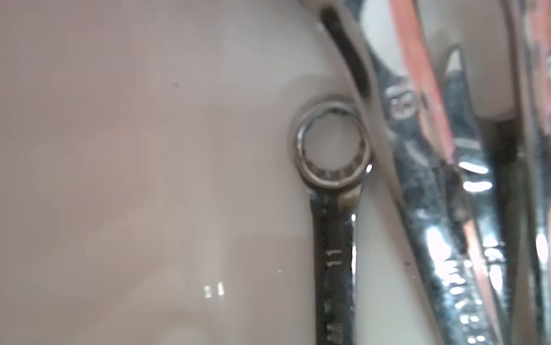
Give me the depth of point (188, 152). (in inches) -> roughly 3.3 in
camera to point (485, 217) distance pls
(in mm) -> roughly 68 mm
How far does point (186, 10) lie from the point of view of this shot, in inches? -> roughly 3.0 in
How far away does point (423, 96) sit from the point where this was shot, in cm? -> roughly 6.2 cm
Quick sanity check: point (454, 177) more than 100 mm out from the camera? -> nope
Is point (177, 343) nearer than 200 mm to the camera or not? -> yep
